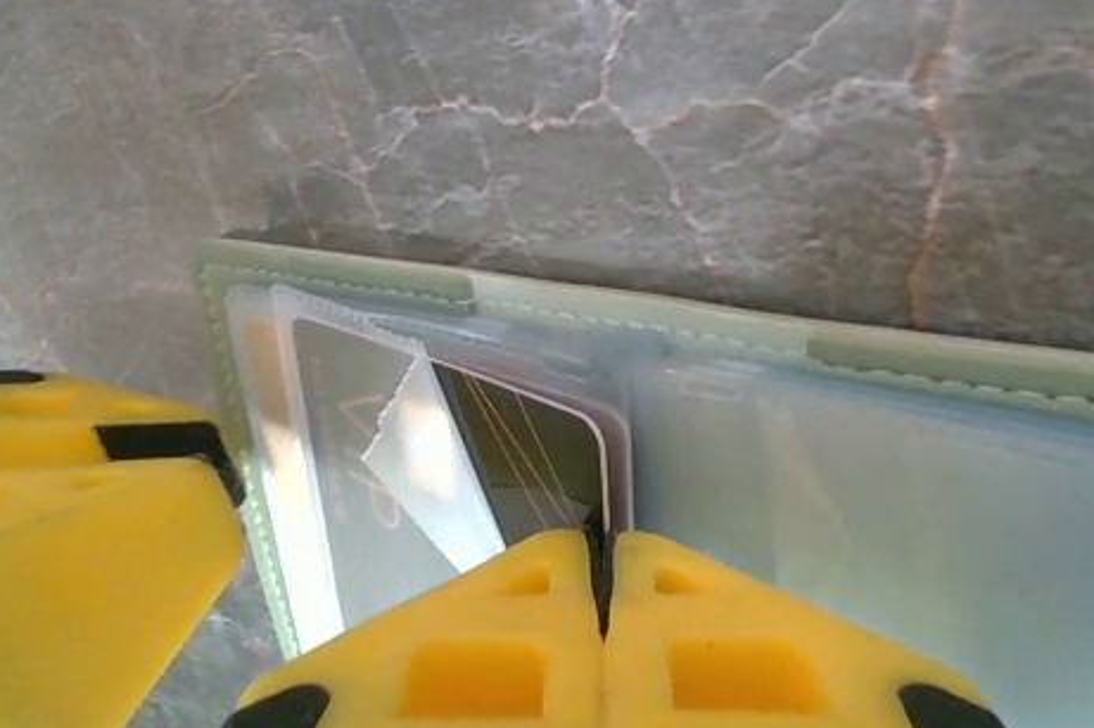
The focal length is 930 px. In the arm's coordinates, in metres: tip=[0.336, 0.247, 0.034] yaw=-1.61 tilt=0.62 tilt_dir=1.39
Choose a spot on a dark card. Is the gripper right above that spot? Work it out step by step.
Dark card: at (542, 454)
Where the gripper would land: (665, 528)
Error right in the image ≈ -0.014 m
Error up in the image ≈ 0.005 m
Image right, in the arm's axes = (cos(yaw), sin(yaw)) = (cos(-1.61), sin(-1.61)) = (-0.039, -0.999)
Image up, in the arm's axes = (-sin(yaw), cos(yaw)) = (0.999, -0.039)
Move = error right × image right + error up × image up = -0.014 × (-0.039, -0.999) + 0.005 × (0.999, -0.039) = (0.006, 0.014) m
Target = tip + move = (0.336, 0.247) + (0.006, 0.014) = (0.342, 0.261) m
Length of the move = √(0.006² + 0.014²) = 0.015 m
Lined up (within 0.02 m)? 0.015 < 0.02, so yes
